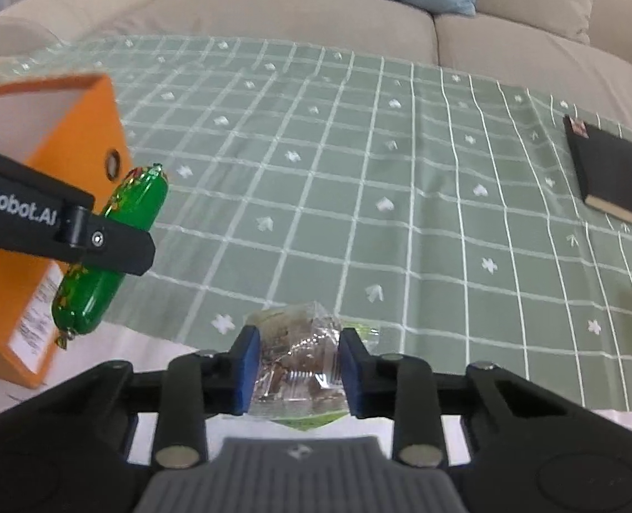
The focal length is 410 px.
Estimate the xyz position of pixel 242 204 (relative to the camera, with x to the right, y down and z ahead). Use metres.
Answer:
(-0.063, -0.044, 0.351)

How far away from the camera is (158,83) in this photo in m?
0.51

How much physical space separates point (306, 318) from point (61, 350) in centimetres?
19.9

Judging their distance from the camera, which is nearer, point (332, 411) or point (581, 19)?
point (332, 411)

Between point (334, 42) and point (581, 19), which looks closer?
point (334, 42)

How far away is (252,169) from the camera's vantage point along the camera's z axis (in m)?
0.38

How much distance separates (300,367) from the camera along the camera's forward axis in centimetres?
14.2

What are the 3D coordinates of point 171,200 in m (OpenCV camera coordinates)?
(-0.127, -0.049, 0.350)

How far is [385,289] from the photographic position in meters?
0.30

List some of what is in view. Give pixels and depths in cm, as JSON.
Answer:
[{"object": "black notebook", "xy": [621, 176], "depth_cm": 41.8}, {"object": "beige sofa", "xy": [251, 10], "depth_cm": 72.0}, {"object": "orange box", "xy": [85, 132], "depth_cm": 25.6}, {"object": "green checked cloth", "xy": [418, 198], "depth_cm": 37.0}]

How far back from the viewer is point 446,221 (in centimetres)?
35.2

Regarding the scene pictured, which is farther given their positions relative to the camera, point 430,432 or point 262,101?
point 262,101

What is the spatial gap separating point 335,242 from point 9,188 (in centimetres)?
26.7

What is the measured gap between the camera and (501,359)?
0.27 m

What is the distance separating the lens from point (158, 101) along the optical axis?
0.47 m

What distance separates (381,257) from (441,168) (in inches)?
5.70

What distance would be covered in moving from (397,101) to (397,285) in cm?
29.2

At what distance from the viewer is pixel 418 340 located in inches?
10.74
